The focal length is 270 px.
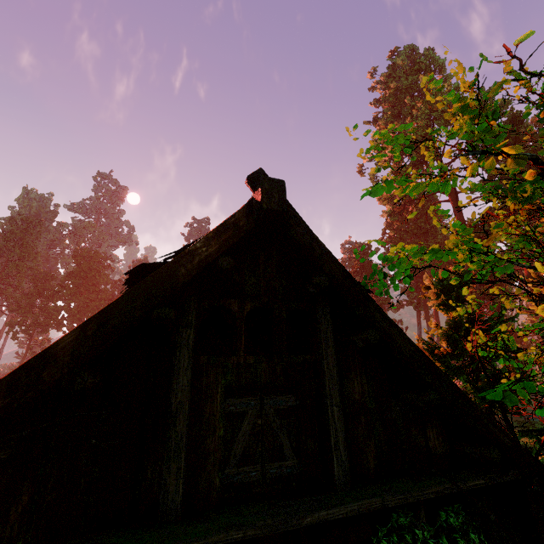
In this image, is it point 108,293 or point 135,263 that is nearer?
point 108,293

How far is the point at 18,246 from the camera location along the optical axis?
53844mm

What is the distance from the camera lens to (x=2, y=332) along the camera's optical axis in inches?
2490

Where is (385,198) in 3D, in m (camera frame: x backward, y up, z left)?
(-41.03, 11.09, -17.12)

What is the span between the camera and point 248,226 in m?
3.93

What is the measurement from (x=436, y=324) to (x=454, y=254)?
7609 mm

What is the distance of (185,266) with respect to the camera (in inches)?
133

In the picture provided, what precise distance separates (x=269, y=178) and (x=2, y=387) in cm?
368

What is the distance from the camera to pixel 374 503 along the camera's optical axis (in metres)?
3.16

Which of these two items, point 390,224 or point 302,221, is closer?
point 302,221

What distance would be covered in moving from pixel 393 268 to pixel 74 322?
6317 centimetres

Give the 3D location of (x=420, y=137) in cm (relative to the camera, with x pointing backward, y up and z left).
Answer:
(-3288, 1628, -1793)

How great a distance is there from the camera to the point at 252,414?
11.7 feet

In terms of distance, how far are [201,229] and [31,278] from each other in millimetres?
38257

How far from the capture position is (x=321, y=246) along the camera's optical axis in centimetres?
415

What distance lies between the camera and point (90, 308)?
166ft

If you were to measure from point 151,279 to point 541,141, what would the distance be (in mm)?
5505

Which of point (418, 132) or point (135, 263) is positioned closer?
point (418, 132)

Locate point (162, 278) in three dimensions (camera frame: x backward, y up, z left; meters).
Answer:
(-3.24, -0.08, 1.30)

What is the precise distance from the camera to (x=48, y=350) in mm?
2646

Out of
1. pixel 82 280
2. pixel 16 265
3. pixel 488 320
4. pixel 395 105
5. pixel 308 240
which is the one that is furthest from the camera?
pixel 82 280

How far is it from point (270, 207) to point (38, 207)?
9554 cm

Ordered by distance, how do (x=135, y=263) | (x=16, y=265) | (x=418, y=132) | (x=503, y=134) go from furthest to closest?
(x=135, y=263)
(x=16, y=265)
(x=418, y=132)
(x=503, y=134)
